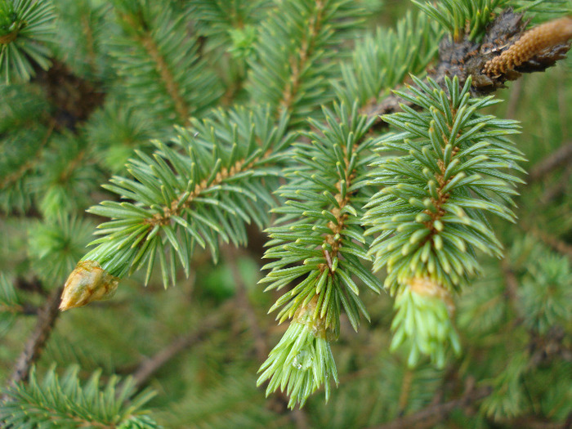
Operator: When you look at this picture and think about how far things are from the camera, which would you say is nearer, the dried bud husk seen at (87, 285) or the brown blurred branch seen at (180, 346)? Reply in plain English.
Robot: Should be the dried bud husk.
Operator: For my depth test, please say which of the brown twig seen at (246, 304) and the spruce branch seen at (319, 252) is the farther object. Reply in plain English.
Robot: That would be the brown twig.
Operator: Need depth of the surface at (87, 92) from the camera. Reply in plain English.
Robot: 0.153 meters or so.
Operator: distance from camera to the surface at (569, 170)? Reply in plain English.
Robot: It's about 0.180 meters away.
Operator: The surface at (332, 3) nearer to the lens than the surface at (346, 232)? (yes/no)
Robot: No.
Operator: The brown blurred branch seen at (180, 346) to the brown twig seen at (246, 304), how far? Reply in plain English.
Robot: Around 0.035 meters, point to point.
